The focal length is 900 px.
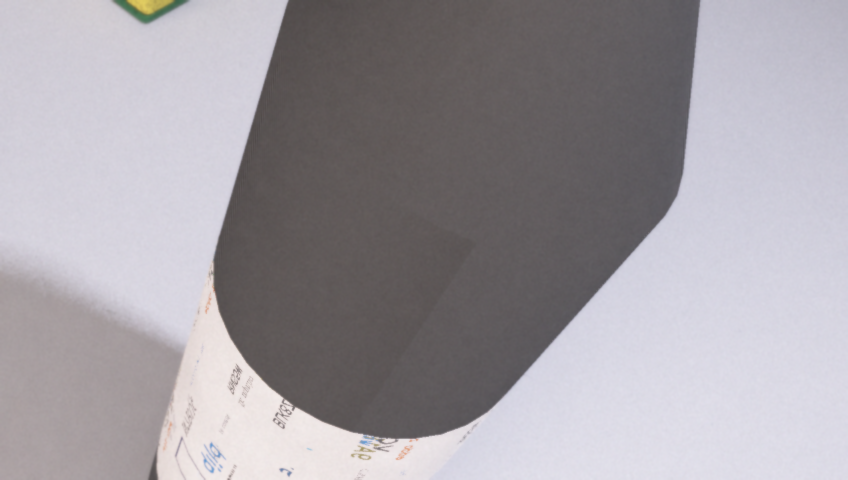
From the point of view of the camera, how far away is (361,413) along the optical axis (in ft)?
0.673

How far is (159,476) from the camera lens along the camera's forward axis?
0.304 m

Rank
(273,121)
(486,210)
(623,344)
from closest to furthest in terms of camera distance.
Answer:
1. (486,210)
2. (273,121)
3. (623,344)

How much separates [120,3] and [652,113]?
0.404 metres

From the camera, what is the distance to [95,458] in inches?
13.50

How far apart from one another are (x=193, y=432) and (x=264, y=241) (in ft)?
0.312

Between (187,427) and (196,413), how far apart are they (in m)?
0.013

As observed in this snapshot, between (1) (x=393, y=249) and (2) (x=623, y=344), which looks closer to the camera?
(1) (x=393, y=249)

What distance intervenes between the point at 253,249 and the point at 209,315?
43 mm

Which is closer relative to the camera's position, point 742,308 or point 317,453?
point 317,453

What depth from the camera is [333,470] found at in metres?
0.229

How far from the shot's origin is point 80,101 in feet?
1.452

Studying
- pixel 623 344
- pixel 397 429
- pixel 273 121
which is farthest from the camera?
pixel 623 344

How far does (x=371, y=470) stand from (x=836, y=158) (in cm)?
53.7

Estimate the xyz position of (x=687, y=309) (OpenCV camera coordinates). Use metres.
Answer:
(0.148, 0.039, 0.504)

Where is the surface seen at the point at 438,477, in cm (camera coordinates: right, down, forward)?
(0.6, 10.3, 38.8)

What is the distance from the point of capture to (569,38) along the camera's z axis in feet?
0.467

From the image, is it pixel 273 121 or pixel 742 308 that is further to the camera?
pixel 742 308

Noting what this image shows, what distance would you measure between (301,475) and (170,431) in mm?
68

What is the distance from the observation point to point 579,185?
6.09 inches

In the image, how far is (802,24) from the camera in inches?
29.79

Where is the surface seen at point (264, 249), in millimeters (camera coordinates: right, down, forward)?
(-33, 2, 188)

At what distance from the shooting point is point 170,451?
28.4cm
